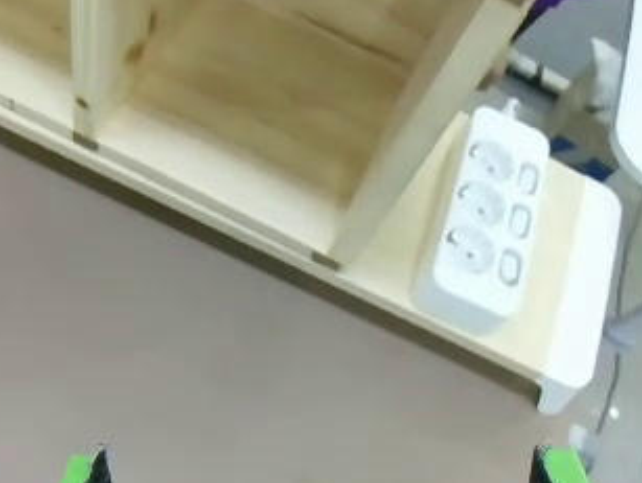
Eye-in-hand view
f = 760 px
How far away from the viewer does the point at (185,44) sit?
Options: 42.3 inches | 22.3 inches
-> 22.3 inches
The point at (569,285) — depth?
Options: 10.8 inches | 2.4 inches | 23.1 inches | 5.1 inches
-> 23.1 inches
Can you estimate how far the point at (185,44) is from the point at (381,95)?
Options: 3.0 inches | 6.2 inches | 1.4 inches
-> 6.2 inches
How far away from the viewer does the point at (375,44) sit?
Options: 23.3 inches | 39.3 inches | 13.8 inches
-> 23.3 inches
Give the depth of the point at (222,182) relative to the camera.
Options: 20.6 inches | 140.4 inches | 39.0 inches | 74.0 inches
-> 20.6 inches
Find the distance between the point at (193,187) and the point at (141,346).
Options: 4.7 inches | 2.9 inches
-> 4.7 inches
